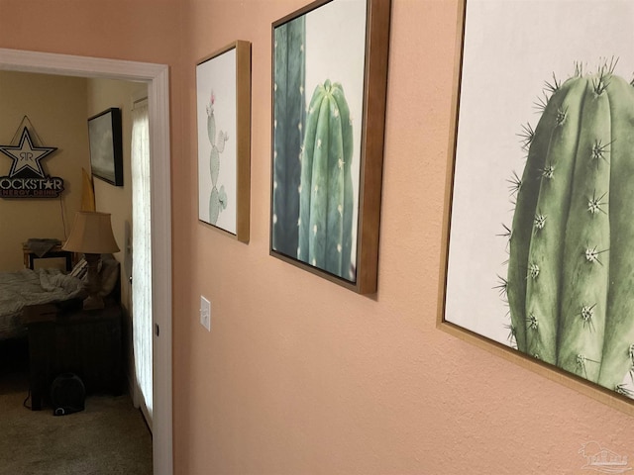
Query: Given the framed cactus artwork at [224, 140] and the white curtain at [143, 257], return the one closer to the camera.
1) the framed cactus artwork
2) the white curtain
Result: 1) the framed cactus artwork
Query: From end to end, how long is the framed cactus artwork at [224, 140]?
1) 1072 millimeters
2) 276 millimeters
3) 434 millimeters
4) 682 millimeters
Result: 4) 682 millimeters
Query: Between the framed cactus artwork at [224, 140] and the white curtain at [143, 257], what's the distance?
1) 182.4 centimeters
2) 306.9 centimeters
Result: 1) 182.4 centimeters
